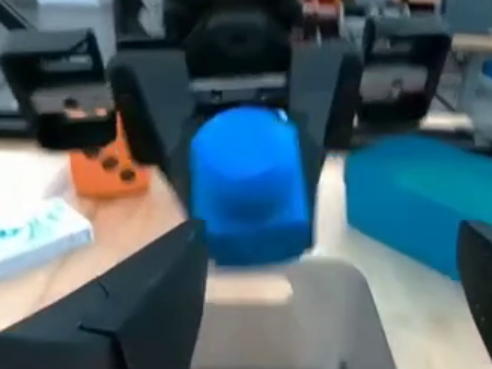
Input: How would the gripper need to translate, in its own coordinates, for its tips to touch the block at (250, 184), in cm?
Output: It's 2.0 cm left, 0.7 cm up and 1.5 cm forward.
